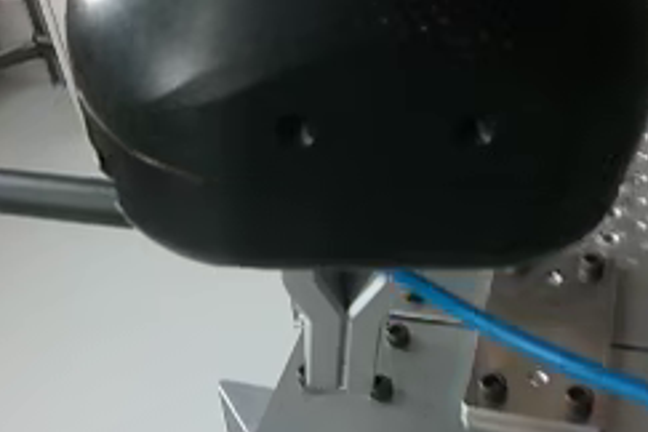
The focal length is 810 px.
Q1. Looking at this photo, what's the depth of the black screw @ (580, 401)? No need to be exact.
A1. 12 inches

